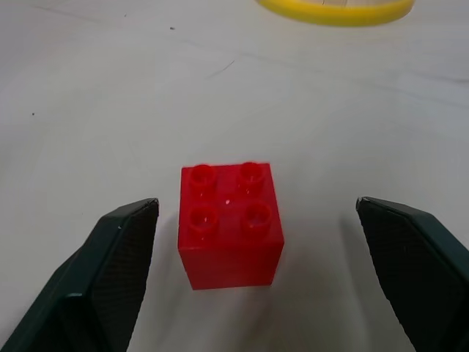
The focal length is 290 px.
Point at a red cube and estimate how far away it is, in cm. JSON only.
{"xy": [230, 223], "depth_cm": 8.4}
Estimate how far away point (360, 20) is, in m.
0.23
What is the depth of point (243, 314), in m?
0.10
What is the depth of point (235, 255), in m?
0.08
